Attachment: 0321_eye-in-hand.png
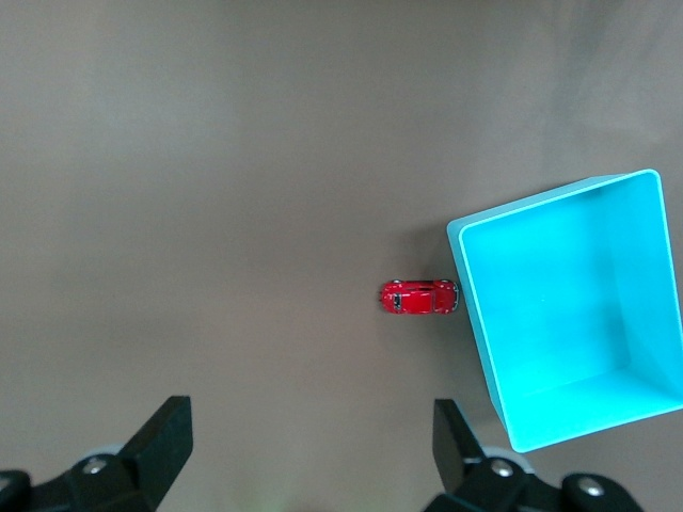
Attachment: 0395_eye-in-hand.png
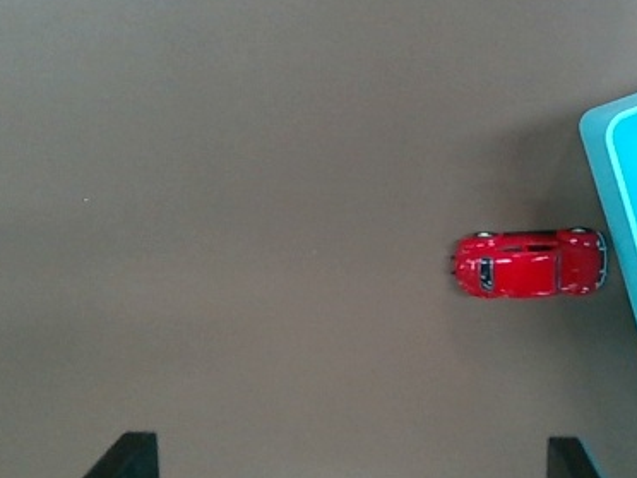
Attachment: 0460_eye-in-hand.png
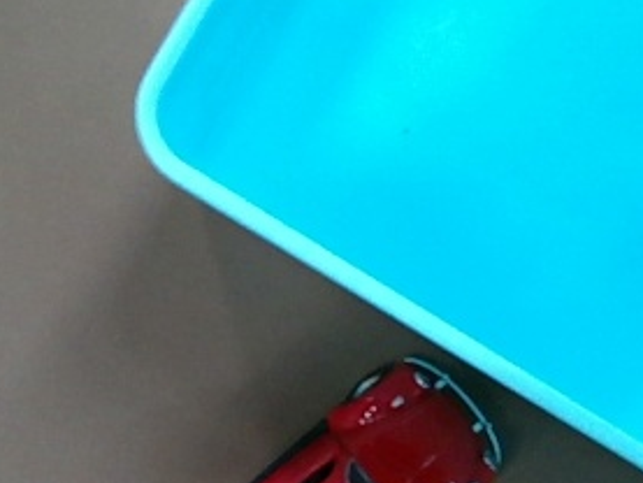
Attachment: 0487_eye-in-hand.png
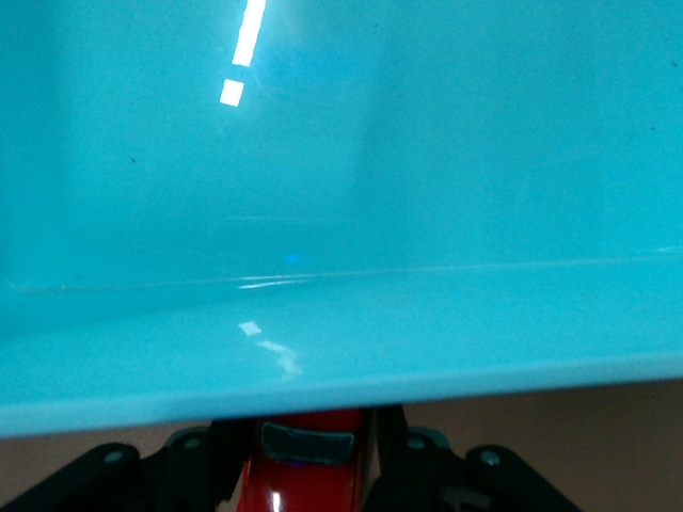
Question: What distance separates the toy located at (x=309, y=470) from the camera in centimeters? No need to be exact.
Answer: 13

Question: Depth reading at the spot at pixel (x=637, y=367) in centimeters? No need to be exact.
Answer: 8

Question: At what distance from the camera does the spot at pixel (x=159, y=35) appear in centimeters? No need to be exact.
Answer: 15

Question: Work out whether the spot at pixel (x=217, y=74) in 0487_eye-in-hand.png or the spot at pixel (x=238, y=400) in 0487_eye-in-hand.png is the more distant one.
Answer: spot at pixel (x=217, y=74) in 0487_eye-in-hand.png

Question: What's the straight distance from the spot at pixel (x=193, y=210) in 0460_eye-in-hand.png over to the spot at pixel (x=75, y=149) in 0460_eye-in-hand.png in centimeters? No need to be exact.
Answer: 4

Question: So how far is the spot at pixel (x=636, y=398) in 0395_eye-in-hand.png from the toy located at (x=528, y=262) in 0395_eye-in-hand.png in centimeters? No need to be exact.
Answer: 16

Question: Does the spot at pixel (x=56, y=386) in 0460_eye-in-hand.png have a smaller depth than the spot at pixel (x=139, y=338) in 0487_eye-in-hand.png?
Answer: No

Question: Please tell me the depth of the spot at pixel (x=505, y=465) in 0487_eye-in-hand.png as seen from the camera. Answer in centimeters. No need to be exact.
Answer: 10

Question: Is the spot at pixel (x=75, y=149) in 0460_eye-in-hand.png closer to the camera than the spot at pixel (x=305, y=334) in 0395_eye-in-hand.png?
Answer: Yes

